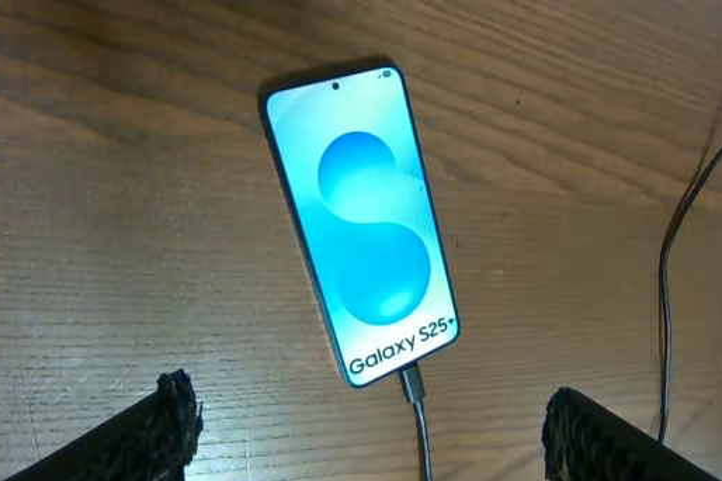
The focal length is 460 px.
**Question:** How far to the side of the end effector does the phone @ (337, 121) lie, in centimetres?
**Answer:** Estimate: 1.6 centimetres left.

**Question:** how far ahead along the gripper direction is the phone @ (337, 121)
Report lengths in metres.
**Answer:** It's 0.153 metres.

